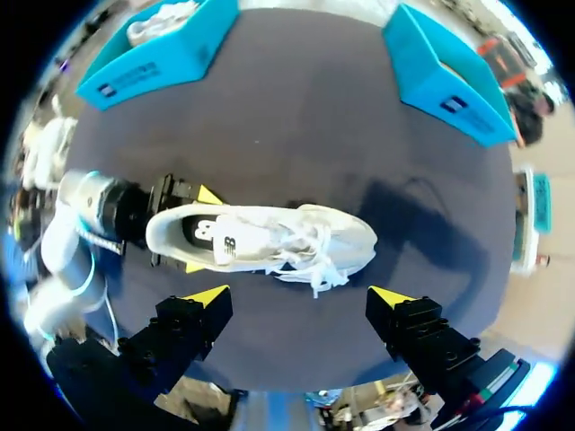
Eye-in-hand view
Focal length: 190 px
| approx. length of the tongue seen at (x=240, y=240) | 2.4 inches |
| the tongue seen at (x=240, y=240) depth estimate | 7.0 inches |
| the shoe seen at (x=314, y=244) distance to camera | 7.7 inches |
